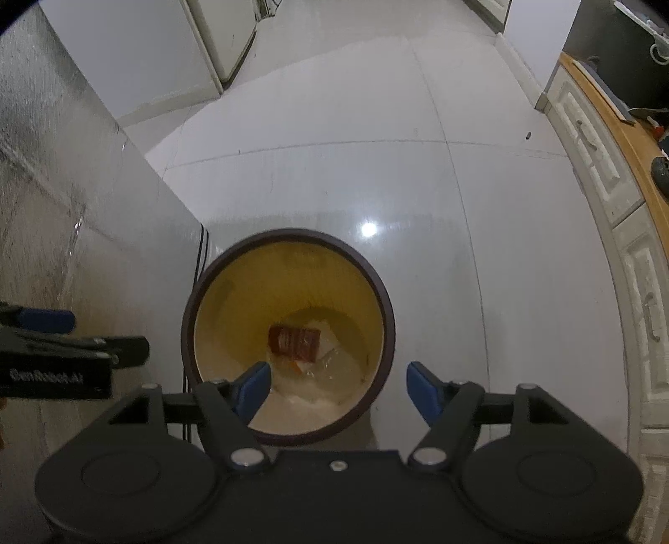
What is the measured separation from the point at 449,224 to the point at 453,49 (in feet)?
2.764

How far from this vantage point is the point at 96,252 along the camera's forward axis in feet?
1.025

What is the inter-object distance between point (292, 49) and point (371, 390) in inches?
47.99

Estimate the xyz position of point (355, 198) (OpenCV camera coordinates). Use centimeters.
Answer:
(3.0, -20.6, 68.1)

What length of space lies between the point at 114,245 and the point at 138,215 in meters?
0.078

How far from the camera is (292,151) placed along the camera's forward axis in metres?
0.738

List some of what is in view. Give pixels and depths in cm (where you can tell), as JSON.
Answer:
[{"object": "red wrapper", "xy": [294, 343], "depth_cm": 55.6}, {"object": "textured silver wall", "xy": [49, 189]}]

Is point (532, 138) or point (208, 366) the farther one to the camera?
point (532, 138)

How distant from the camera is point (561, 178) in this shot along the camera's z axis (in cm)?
67.1

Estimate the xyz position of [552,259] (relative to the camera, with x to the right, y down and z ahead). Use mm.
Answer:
(492, -73, 606)

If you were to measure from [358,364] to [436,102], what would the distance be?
30.12 inches

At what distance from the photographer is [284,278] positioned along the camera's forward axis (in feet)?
1.527

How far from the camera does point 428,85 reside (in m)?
0.801

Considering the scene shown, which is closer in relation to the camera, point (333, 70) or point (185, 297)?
point (185, 297)

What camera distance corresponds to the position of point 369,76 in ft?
2.714

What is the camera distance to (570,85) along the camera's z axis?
55.4cm

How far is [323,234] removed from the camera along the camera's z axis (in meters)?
0.366
